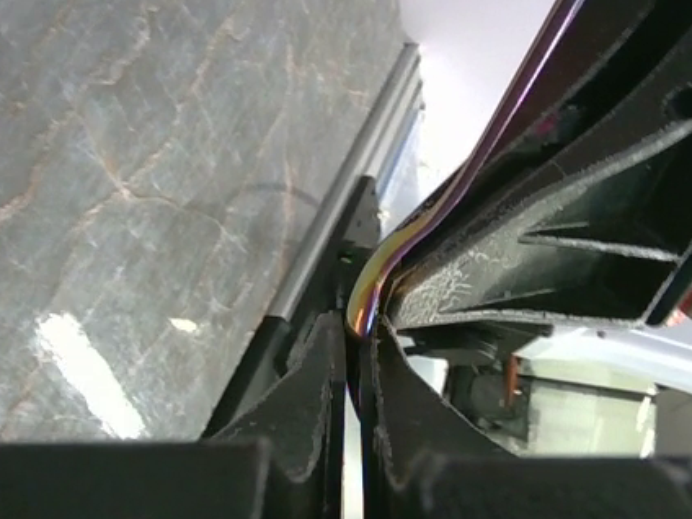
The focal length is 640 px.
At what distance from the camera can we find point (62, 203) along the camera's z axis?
0.22 metres

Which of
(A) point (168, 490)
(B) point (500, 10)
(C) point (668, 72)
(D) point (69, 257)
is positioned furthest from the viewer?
(B) point (500, 10)

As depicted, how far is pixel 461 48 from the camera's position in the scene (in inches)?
25.66

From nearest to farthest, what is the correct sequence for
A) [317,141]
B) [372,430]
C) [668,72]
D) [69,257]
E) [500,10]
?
[372,430] < [668,72] < [69,257] < [317,141] < [500,10]

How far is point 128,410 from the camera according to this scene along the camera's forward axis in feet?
0.88

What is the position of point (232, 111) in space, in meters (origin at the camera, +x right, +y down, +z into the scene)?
(-0.057, -0.074, 0.322)

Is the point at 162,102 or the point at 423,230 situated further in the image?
the point at 162,102

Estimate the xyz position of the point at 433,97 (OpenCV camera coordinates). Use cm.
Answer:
(9.7, -18.1, 70.6)

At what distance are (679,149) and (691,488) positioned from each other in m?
0.14

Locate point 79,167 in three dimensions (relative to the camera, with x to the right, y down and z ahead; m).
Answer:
(-0.094, -0.033, 0.227)

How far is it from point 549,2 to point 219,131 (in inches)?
16.42

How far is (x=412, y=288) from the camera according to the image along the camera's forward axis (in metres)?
0.14

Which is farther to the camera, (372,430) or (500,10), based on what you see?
(500,10)

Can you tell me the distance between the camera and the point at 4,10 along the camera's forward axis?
18.9cm

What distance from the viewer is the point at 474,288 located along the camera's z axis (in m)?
0.15

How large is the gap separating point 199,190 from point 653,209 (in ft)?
0.68

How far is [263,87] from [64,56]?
14.8cm

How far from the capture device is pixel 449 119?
28.37 inches

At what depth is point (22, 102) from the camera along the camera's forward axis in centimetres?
20.0

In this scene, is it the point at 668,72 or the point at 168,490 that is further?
the point at 668,72

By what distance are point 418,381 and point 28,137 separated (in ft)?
0.53

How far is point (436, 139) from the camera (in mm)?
742

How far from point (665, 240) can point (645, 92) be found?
0.04 m
